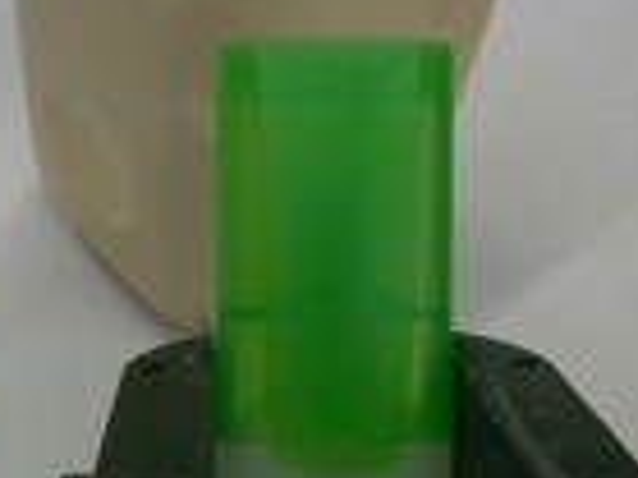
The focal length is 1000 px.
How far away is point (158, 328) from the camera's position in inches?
9.82

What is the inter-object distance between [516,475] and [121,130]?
0.476ft

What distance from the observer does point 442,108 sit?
0.090m

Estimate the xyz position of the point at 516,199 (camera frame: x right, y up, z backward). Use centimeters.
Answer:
(5.7, 1.0, -29.7)

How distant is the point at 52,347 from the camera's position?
240mm

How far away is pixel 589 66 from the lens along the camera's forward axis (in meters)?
0.341

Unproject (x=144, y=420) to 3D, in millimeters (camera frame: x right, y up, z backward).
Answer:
(-15, -15, -81)

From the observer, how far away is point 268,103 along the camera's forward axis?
88mm

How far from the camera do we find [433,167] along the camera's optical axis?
89 mm

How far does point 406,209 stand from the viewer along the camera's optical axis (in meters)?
0.088

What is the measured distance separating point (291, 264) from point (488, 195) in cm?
21.6

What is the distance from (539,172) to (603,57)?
0.063 m

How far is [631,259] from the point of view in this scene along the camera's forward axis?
0.945 feet

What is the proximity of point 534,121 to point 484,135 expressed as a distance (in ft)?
0.062

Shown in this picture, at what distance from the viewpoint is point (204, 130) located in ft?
0.617

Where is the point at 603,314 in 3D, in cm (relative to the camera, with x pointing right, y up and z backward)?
(7.6, -2.1, -27.4)

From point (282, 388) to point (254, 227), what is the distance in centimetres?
1.4
